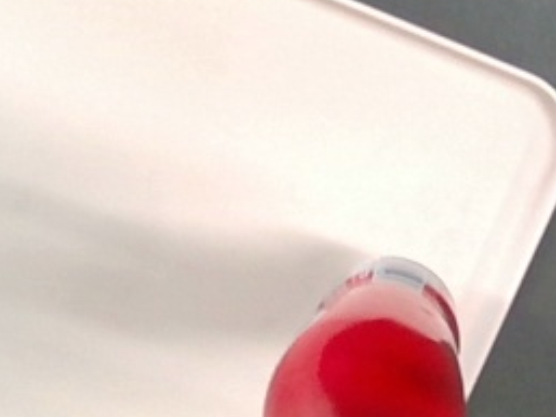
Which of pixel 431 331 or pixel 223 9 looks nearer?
pixel 431 331

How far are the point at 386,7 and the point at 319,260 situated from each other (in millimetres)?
117

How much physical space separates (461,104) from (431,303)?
162mm

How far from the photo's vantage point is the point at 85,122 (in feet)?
1.243

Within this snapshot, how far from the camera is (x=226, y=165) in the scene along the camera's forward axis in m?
0.378

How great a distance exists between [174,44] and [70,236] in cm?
9.9

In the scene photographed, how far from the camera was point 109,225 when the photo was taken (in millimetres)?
388

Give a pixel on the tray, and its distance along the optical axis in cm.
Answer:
(59, 145), 38.2 cm

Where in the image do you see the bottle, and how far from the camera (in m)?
(373,383), 0.168 m

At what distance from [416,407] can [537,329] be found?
0.237m

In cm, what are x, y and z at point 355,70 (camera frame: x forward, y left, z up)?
(36.6, -3.5, 6.1)

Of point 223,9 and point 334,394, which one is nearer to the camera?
point 334,394

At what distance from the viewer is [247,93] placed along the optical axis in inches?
14.63

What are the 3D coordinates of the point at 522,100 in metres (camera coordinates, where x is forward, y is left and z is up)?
(0.364, -0.110, 0.049)

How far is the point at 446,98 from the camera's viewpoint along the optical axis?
1.201 feet

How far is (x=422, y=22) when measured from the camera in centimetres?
36.0

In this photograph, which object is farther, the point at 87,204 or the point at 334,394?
the point at 87,204

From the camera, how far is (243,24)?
1.200ft

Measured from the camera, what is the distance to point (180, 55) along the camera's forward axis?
14.58 inches
